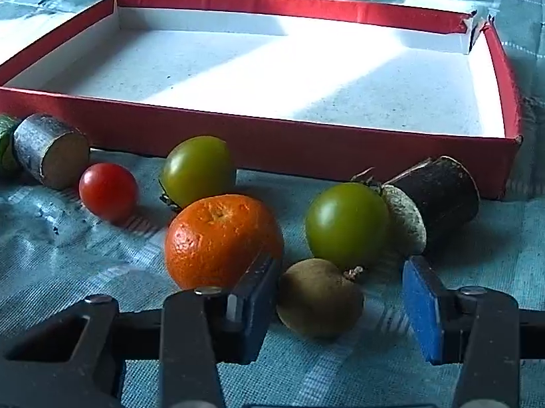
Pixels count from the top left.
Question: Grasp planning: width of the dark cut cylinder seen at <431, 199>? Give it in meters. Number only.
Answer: 0.039

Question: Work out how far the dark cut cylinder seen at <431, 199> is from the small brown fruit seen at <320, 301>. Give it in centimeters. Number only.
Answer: 7.1

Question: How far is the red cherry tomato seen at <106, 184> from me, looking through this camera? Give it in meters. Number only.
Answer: 0.203

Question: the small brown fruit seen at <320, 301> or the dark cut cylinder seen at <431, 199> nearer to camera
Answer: small brown fruit

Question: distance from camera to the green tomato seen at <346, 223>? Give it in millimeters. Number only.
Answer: 186

